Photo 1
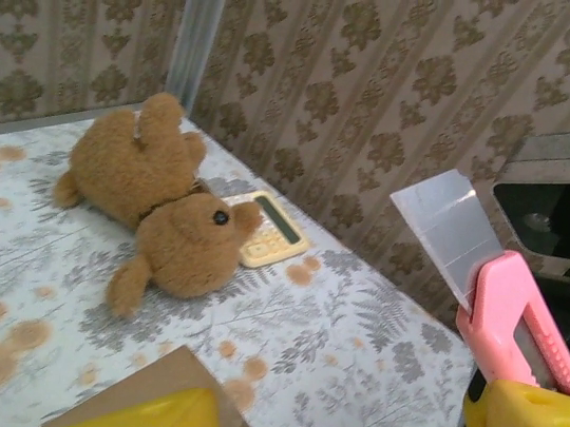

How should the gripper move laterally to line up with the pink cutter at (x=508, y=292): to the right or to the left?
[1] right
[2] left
[1]
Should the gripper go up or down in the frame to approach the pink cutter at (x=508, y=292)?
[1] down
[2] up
[2]
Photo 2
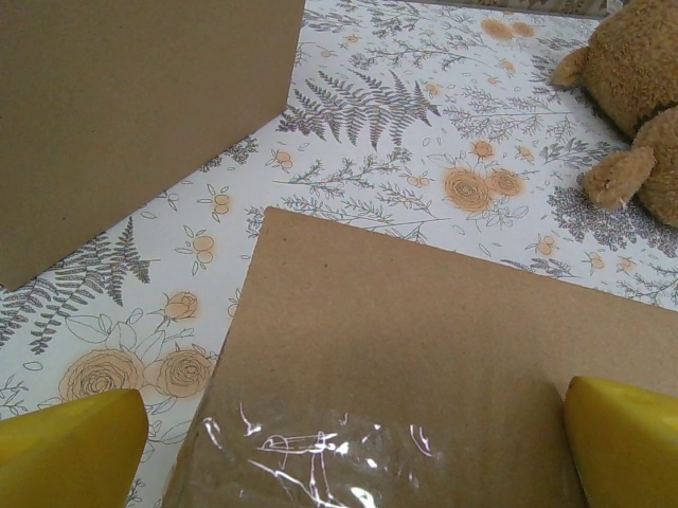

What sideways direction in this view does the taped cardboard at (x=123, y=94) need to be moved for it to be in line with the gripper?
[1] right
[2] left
[1]
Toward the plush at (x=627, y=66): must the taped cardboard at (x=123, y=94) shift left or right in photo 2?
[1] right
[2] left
[1]
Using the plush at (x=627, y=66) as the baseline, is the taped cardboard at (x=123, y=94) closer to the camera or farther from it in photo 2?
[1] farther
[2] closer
[2]
